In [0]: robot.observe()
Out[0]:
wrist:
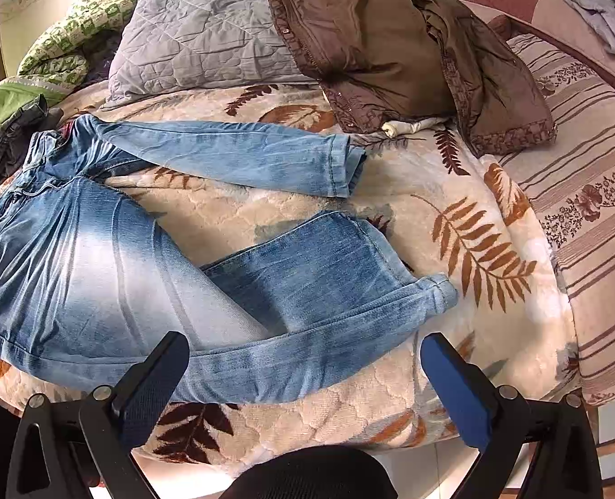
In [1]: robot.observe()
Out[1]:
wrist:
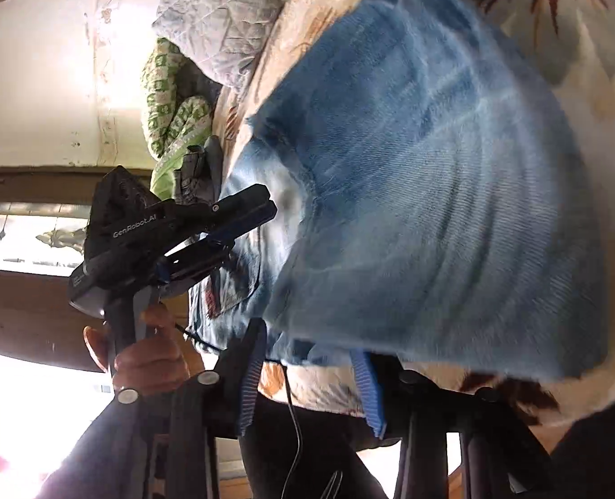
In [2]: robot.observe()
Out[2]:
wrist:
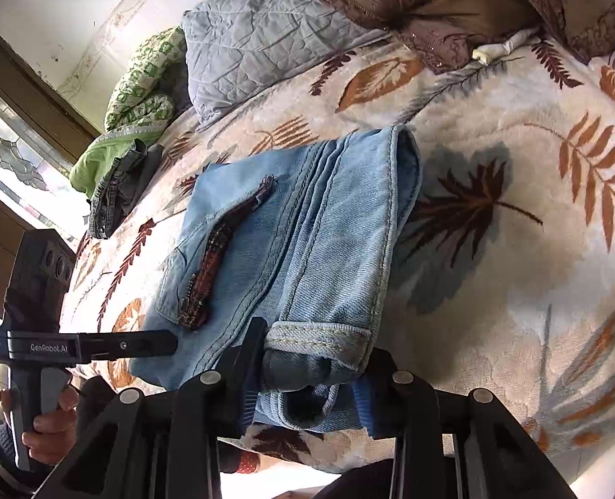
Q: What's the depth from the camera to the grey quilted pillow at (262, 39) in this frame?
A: about 39.9cm
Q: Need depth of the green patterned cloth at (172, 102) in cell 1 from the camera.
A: about 64.0cm
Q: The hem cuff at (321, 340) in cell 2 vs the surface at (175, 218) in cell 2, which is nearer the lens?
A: the hem cuff at (321, 340) in cell 2
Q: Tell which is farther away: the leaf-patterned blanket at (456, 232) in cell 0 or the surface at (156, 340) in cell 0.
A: the leaf-patterned blanket at (456, 232) in cell 0
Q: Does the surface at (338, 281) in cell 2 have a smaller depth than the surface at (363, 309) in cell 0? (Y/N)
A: Y
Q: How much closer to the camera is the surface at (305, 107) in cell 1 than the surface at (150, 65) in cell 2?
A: 41.1cm
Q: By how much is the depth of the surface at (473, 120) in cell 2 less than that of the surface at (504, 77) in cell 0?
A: 10.3cm
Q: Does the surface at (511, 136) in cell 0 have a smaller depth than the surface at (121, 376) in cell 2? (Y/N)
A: N
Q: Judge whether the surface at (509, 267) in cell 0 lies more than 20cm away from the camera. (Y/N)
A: Y
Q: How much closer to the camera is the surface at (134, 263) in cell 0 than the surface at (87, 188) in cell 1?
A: 85.6cm
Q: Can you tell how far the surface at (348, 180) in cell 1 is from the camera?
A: about 13.9cm
